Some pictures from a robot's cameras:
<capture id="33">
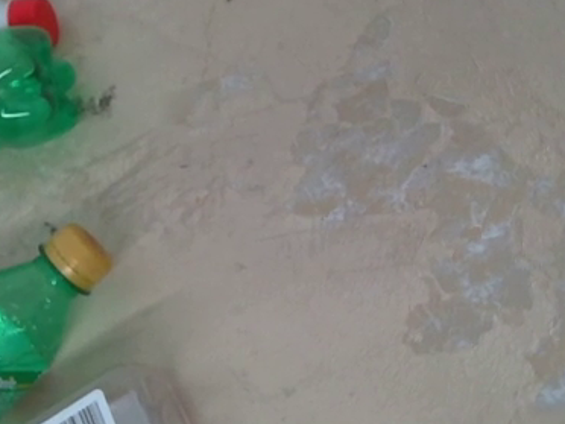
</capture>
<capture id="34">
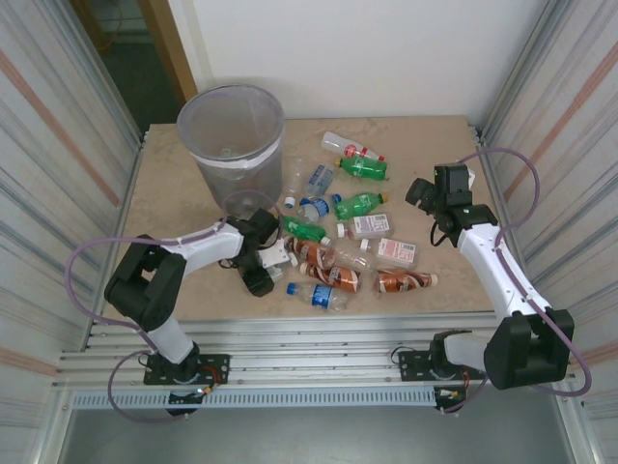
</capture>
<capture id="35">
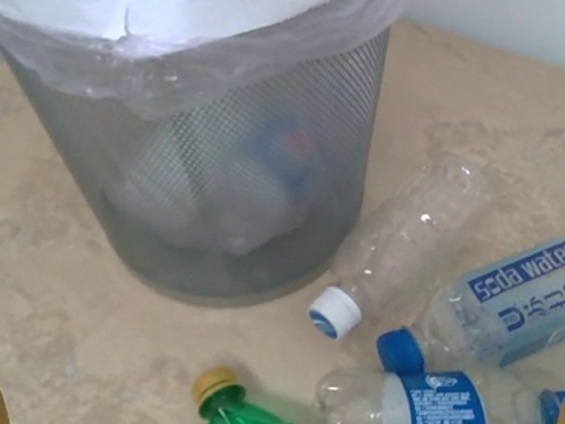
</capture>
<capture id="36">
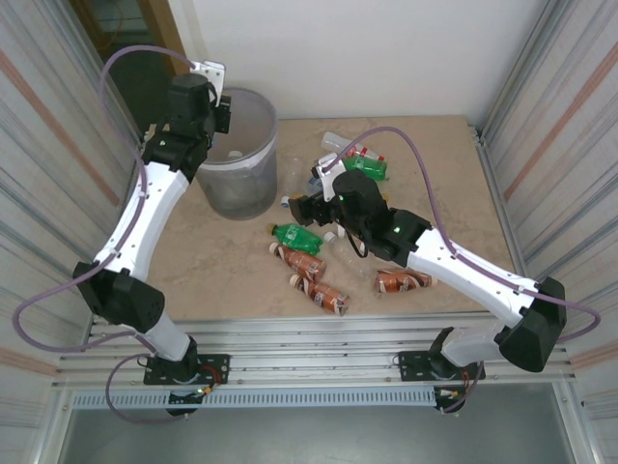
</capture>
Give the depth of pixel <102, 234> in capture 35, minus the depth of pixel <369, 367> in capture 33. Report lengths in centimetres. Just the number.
22.9
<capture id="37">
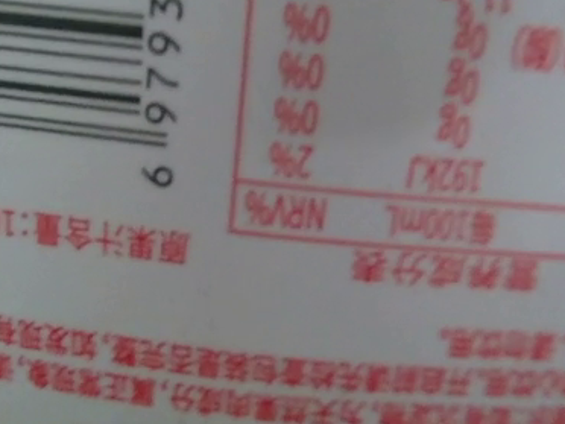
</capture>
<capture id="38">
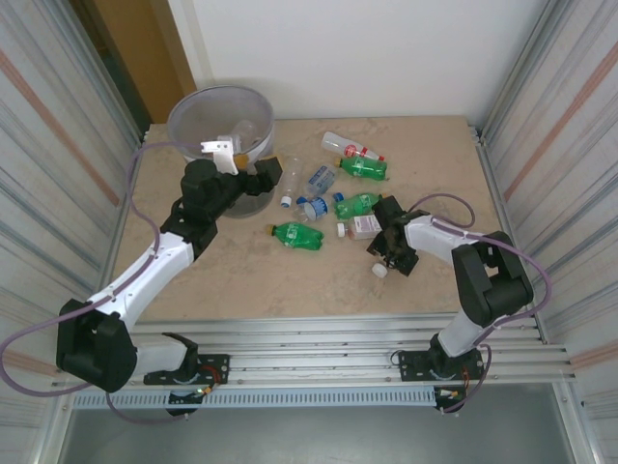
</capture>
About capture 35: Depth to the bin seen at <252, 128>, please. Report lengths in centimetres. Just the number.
29.1
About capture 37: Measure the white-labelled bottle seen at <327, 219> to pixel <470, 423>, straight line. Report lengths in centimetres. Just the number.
2.2
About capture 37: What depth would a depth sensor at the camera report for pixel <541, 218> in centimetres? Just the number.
4.9
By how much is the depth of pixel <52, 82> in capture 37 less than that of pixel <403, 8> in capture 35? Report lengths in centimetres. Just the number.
25.7
